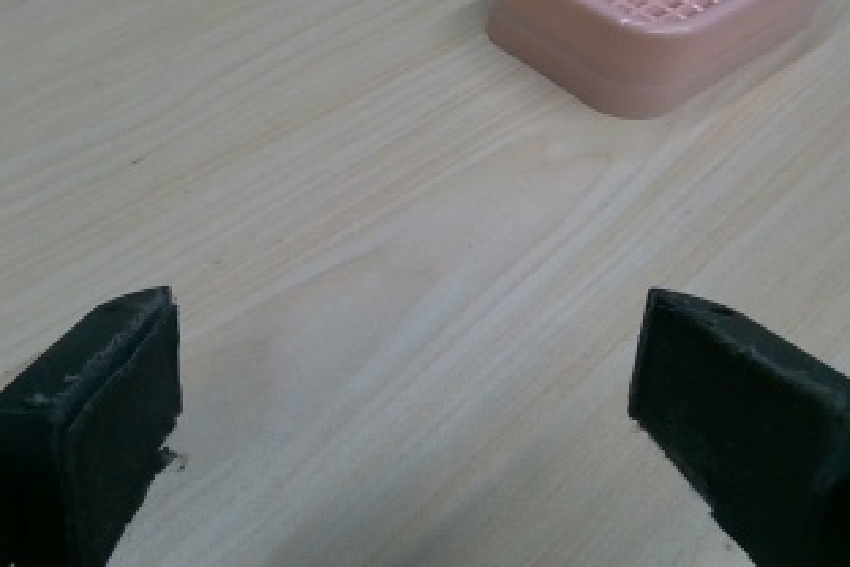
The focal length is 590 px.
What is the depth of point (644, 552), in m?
0.132
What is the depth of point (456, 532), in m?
0.136
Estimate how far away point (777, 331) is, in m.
0.162
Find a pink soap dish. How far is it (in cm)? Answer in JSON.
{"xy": [636, 28], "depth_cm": 19.5}
